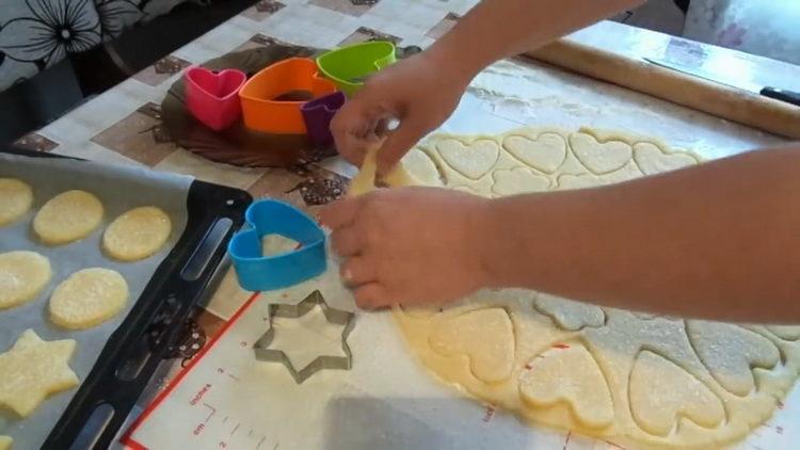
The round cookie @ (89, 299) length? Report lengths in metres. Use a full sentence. The object referred to as the round cookie @ (89, 299) is roughly 0.059 m long.
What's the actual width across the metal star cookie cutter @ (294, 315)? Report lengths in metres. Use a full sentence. Measured across, the metal star cookie cutter @ (294, 315) comes to 0.071 m.
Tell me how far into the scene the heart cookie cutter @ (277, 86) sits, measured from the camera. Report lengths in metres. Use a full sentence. From the lens, the heart cookie cutter @ (277, 86) is about 1.031 m away.
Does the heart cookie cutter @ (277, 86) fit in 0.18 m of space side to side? Yes.
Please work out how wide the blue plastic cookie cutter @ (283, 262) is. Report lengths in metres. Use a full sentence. Width-wise, the blue plastic cookie cutter @ (283, 262) comes in at 0.071 m.
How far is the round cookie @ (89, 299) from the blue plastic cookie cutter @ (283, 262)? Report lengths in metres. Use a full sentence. In the real scene, the round cookie @ (89, 299) and the blue plastic cookie cutter @ (283, 262) are separated by 0.141 m, point to point.
